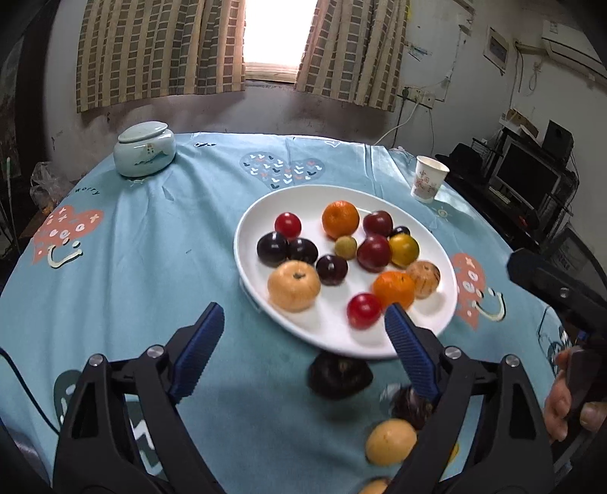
distance camera the pale persimmon-like fruit at pixel (294, 286)
(in centimetres) The pale persimmon-like fruit at pixel (294, 286) sits about 18.8 centimetres away.
Looking at this photo, what's the depth of pixel (252, 95) in centimetres? Looks like 86.9 centimetres.
Would you say the white plate at pixel (251, 235) sits under 50 centimetres away from the camera? Yes or no? Yes
Estimate how far from the lens pixel (200, 104) is. (in centimetres) 84.4 centimetres or so.
What's the camera depth reading for pixel (423, 220) in centimetres? Depth: 37.3 centimetres.
Need depth of pixel (435, 60) from the camera. (in centimetres) 80.8 centimetres, roughly.
Looking at this photo, what's the depth of pixel (499, 209) in centimetres? Approximately 77.7 centimetres.
From the camera, how far is pixel (155, 149) in centimetres? About 34.0 centimetres from the camera.
